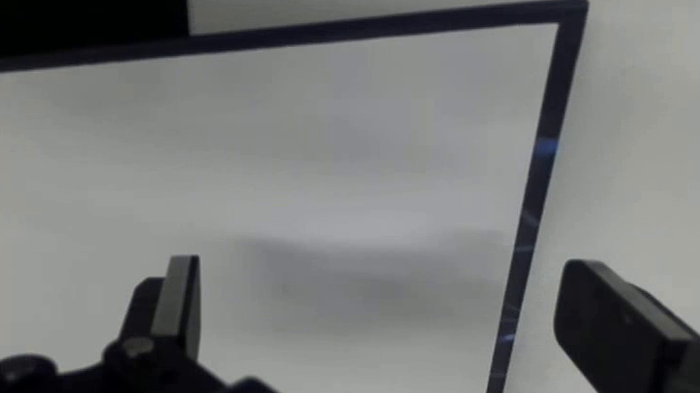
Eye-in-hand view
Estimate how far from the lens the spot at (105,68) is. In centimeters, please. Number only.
16.0
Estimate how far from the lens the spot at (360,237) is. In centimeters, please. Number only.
20.1
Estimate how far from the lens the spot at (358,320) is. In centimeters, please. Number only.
22.0
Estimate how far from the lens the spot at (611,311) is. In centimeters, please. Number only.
14.8
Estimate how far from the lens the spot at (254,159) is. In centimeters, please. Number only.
18.3
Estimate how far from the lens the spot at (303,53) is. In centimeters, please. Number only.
16.7
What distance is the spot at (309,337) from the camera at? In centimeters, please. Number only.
22.3
